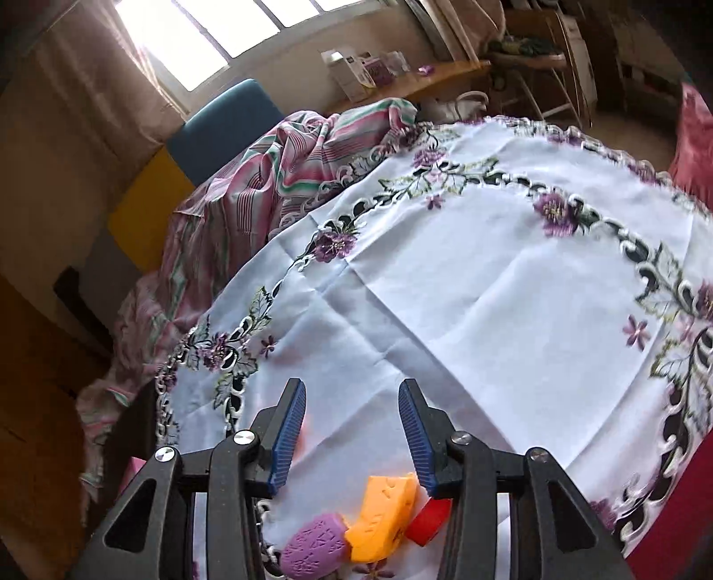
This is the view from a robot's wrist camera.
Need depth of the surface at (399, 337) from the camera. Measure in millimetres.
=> 235 mm
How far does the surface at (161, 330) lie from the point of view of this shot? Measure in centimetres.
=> 59.3 cm
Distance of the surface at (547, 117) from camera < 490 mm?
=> no
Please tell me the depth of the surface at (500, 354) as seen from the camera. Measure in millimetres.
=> 181 mm
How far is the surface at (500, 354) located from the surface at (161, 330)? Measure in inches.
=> 28.8 in
